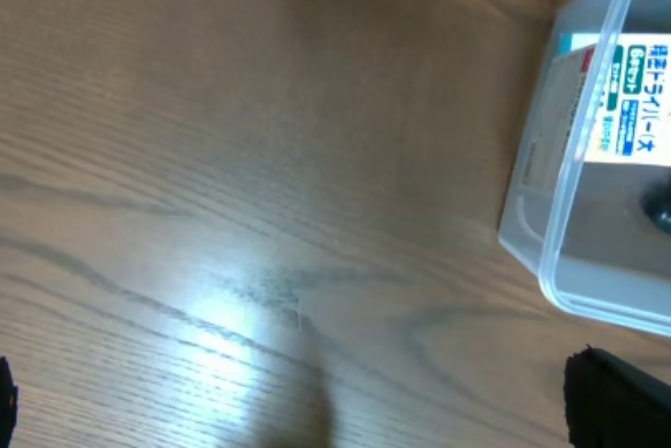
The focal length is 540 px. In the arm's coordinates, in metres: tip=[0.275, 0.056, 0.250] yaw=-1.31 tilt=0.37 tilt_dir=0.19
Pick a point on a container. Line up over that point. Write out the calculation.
Container: at (625, 276)
Where the gripper would land: (295, 202)
Offset right in the image ≈ 0.226 m
Offset up in the image ≈ -0.050 m
Image right, in the arm's axes = (cos(yaw), sin(yaw)) = (cos(-1.31), sin(-1.31)) = (0.258, -0.966)
Image up, in the arm's axes = (-sin(yaw), cos(yaw)) = (0.966, 0.258)
Move = offset right * image right + offset up * image up = 0.226 * (0.258, -0.966) + (-0.050) * (0.966, 0.258) = (0.010, -0.231) m
New position = tip + move = (0.275, 0.056) + (0.010, -0.231) = (0.285, -0.175) m
Length of the move = sqrt(0.010^2 + (-0.231)^2) = 0.231 m
Already lined up (within 0.02 m)? 0.231 >= 0.02, so no
